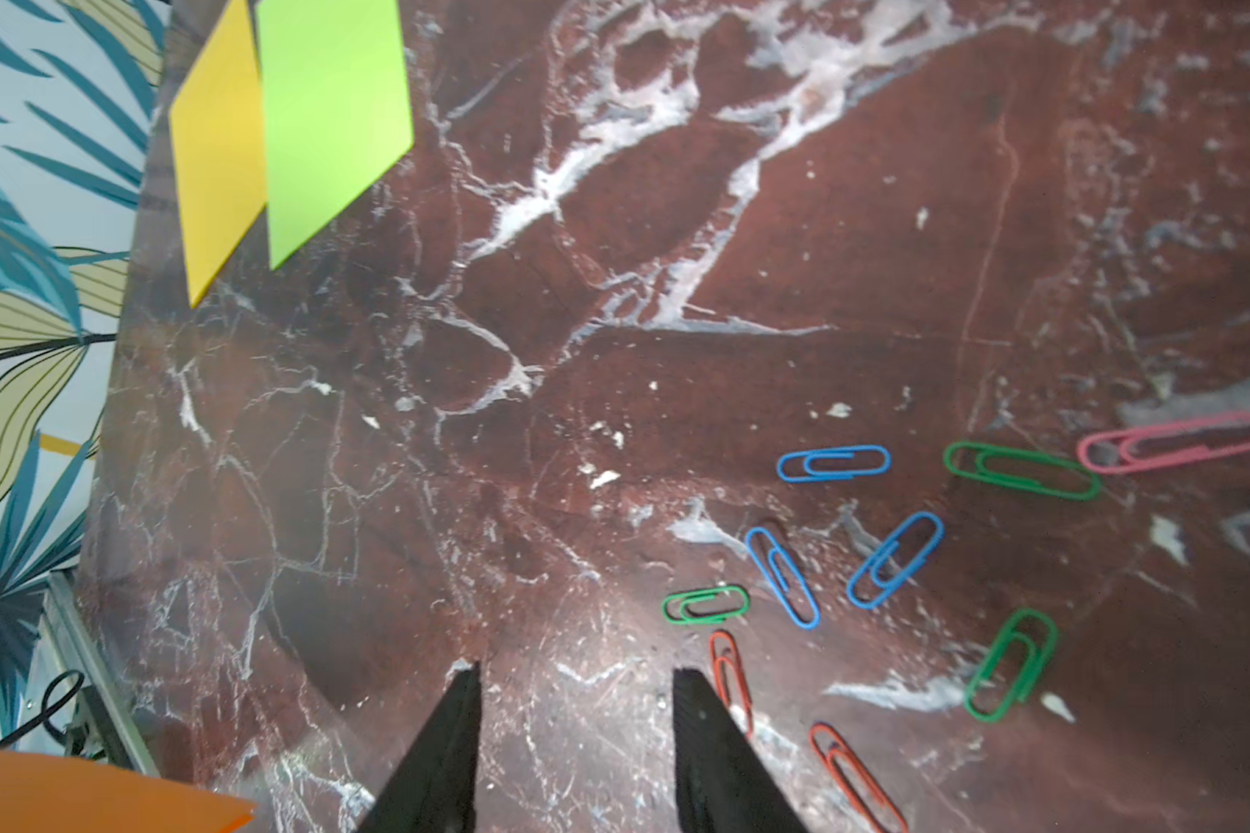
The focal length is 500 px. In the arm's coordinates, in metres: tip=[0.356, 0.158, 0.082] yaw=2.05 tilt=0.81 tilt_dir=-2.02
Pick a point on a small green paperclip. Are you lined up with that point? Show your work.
Small green paperclip: at (1010, 635)
Spot straight below the gripper: (700, 619)
Gap right in the picture ≈ 0.074 m
Gap up in the picture ≈ 0.006 m (measured in the arm's xy plane; from this camera angle, the point appears below the landing spot)
Picture right, in the arm's axes = (cos(yaw), sin(yaw)) = (cos(2.05), sin(2.05)) = (-0.461, 0.887)
Picture up, in the arm's axes = (-sin(yaw), cos(yaw)) = (-0.887, -0.461)
Move = gap right × picture right + gap up × picture up = 0.074 × (-0.461, 0.887) + 0.006 × (-0.887, -0.461) = (-0.039, 0.063) m
New position = tip + move = (0.356, 0.158) + (-0.039, 0.063) = (0.317, 0.221) m
Distance to move = √((-0.039)² + 0.063²) = 0.074 m
Lined up (within 0.02 m)? 0.074 ≥ 0.02, so no
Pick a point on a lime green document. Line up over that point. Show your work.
Lime green document: at (338, 129)
Spot straight below the gripper: (700, 619)
Gap right in the picture ≈ -0.214 m
Gap up in the picture ≈ 0.239 m
Picture right, in the arm's axes = (cos(yaw), sin(yaw)) = (cos(2.05), sin(2.05)) = (-0.461, 0.887)
Picture up, in the arm's axes = (-sin(yaw), cos(yaw)) = (-0.887, -0.461)
Move = gap right × picture right + gap up × picture up = -0.214 × (-0.461, 0.887) + 0.239 × (-0.887, -0.461) = (-0.113, -0.300) m
New position = tip + move = (0.356, 0.158) + (-0.113, -0.300) = (0.243, -0.142) m
Distance to move = √((-0.113)² + (-0.300)²) = 0.321 m
Lined up before moving (within 0.02 m)? 0.321 ≥ 0.02, so no
